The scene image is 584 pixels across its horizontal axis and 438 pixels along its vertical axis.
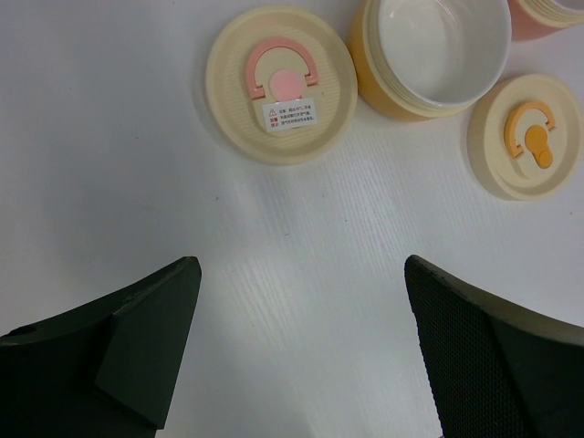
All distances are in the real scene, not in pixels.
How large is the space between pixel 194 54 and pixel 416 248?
0.798ft

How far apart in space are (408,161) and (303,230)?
0.11m

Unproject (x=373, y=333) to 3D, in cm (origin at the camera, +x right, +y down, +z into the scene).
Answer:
(6.9, 10.2, 32.0)

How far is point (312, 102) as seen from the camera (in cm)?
26.8

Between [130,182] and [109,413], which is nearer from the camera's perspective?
[109,413]

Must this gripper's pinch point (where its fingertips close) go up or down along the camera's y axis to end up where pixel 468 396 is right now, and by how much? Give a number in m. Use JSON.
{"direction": "down", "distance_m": 0.027}

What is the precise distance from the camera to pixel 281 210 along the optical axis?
28.7cm

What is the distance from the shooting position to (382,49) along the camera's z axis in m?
0.24

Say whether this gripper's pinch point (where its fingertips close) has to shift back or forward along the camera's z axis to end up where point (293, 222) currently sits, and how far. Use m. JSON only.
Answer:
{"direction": "forward", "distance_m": 0.141}

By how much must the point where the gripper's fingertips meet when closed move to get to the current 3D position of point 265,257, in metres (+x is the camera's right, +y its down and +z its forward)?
(-0.026, 0.012, 0.138)

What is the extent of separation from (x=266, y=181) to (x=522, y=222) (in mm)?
258

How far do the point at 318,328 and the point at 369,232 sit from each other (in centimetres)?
9.4

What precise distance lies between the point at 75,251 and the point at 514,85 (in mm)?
384

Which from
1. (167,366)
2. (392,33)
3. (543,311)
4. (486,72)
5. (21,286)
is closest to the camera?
(167,366)

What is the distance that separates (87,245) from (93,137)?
7.7 centimetres

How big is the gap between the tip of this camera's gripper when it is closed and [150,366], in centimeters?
6.8

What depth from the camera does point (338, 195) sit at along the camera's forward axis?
0.30 m

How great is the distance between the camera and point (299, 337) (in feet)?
0.99

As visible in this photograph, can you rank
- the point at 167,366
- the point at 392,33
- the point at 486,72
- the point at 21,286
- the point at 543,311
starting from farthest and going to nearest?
the point at 543,311
the point at 392,33
the point at 486,72
the point at 21,286
the point at 167,366

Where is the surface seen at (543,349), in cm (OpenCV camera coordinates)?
(4.4, 2.3, 6.3)

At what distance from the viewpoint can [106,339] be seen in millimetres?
81

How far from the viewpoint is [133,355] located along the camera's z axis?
94mm

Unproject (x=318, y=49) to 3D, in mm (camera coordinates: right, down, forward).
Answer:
(16, -130, 271)

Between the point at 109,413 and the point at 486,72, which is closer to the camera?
the point at 109,413

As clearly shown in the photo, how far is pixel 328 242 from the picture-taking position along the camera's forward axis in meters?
0.30

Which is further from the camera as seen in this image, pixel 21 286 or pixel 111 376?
pixel 21 286

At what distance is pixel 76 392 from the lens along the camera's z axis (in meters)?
0.07
